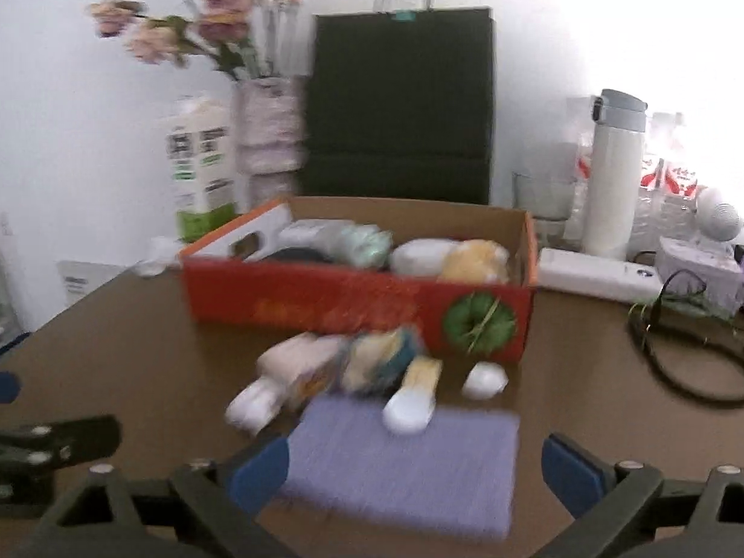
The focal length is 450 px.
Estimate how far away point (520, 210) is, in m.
0.523
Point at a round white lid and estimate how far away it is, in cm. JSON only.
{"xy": [410, 411], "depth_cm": 29.4}
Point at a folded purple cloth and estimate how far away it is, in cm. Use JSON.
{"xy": [410, 471], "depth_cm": 26.1}
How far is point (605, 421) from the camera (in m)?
0.306
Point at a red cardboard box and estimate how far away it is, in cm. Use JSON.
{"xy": [355, 308], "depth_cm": 36.9}
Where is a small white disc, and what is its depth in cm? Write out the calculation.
Pixel: (485, 381)
Edges: (468, 373), (501, 392)
Apparent size = √((501 − 468)² + (392 − 373)²) = 38 px
Real size ≈ 2.9 cm
Distance from the camera = focal length × real size / apparent size = 450 × 2.9 / 38 = 34.3 cm
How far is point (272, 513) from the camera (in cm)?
23.6
